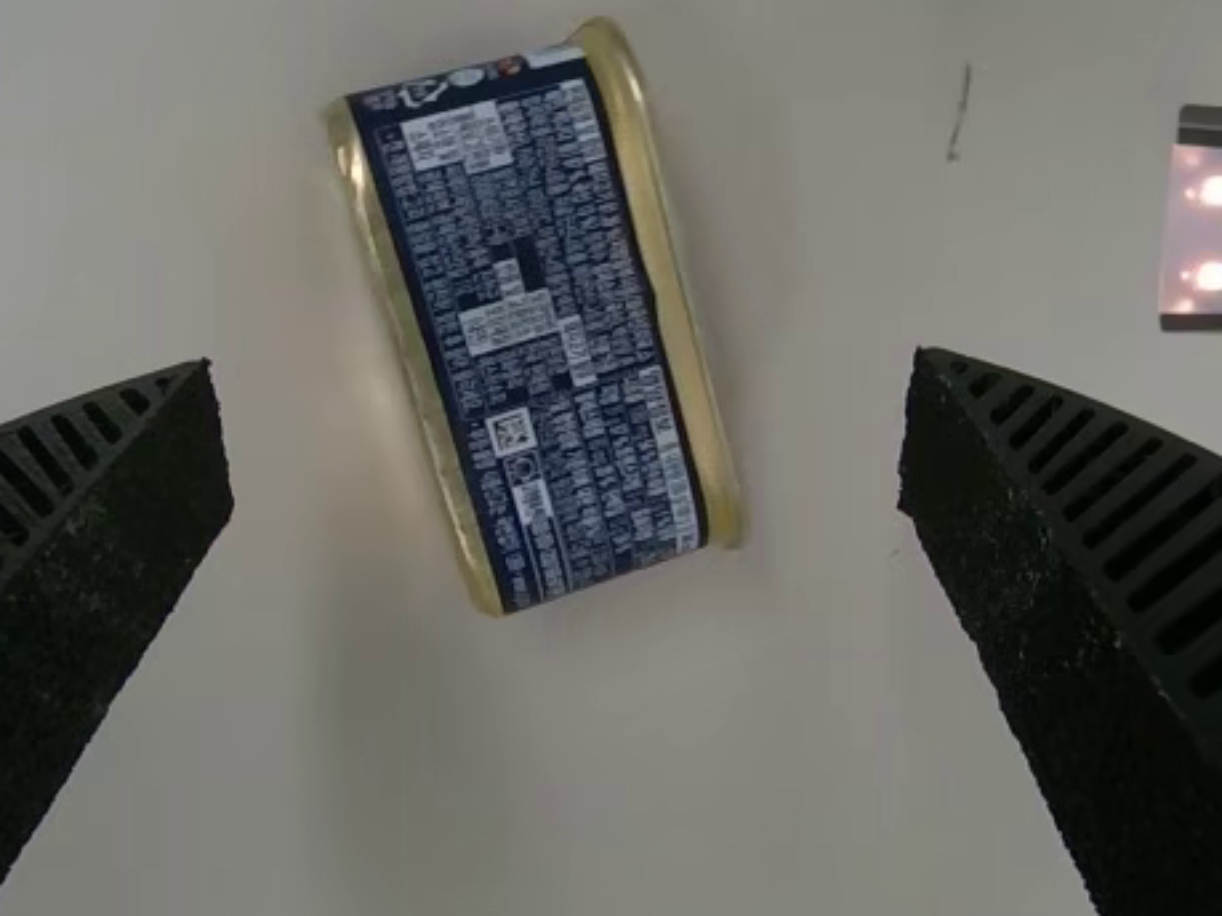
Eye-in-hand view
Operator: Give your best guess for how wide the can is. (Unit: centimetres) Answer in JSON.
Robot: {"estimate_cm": 4.9}
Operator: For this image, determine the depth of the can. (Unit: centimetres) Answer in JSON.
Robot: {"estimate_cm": 17.5}
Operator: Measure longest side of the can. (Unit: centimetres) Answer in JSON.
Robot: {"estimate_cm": 9.0}
